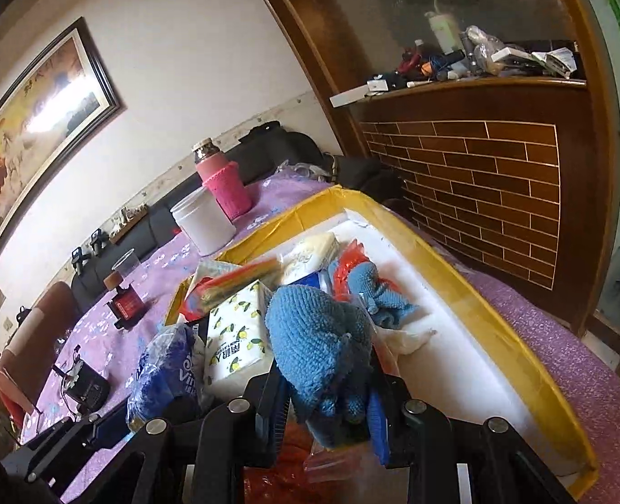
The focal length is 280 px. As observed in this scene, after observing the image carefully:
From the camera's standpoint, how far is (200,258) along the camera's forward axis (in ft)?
1.623

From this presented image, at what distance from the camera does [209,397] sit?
0.147 m

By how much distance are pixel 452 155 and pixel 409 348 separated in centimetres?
81.7

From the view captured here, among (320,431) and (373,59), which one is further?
(373,59)

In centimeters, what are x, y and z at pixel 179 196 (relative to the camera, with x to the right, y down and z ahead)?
(-77.0, -34.2, 150.0)

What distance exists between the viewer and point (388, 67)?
1.106m

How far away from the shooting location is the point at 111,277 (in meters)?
0.381

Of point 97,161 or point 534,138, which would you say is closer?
point 534,138

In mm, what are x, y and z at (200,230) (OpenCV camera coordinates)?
(-191, -40, 460)

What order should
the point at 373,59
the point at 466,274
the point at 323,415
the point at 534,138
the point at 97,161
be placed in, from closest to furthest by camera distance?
the point at 323,415, the point at 466,274, the point at 534,138, the point at 373,59, the point at 97,161

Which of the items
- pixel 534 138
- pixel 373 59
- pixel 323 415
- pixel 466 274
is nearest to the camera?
pixel 323 415

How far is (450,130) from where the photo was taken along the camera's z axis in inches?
27.76

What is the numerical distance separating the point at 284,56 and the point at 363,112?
0.900 meters

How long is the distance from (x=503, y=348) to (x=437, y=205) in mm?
1008

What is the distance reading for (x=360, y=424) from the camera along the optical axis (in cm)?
8.7

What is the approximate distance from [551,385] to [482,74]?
80.2 centimetres

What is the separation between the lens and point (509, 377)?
9.0 centimetres

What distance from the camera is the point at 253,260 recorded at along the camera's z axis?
320mm

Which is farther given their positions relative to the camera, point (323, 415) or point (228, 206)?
point (228, 206)

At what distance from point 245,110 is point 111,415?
1.863 metres

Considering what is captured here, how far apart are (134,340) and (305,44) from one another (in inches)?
65.19

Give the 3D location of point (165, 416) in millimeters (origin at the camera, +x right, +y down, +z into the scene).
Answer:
(-78, 85, 114)

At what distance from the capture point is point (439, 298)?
15.8 centimetres
